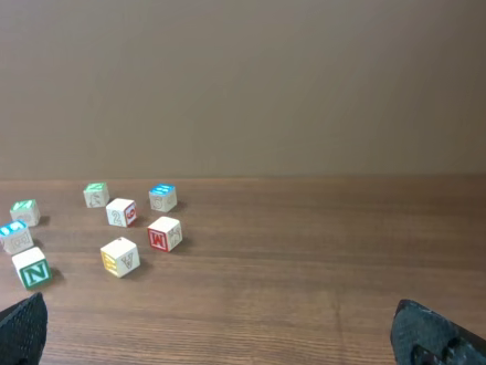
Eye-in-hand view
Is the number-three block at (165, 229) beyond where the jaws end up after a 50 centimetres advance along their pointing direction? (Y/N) N.
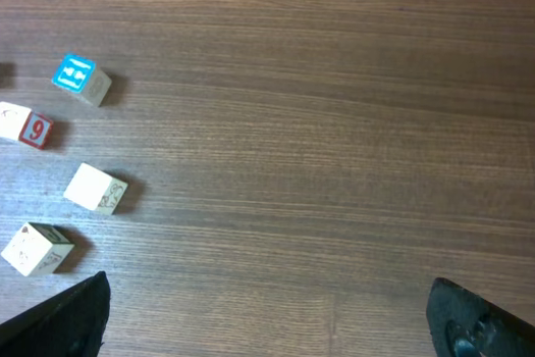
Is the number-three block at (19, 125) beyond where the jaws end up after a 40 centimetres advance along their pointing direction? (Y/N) N.
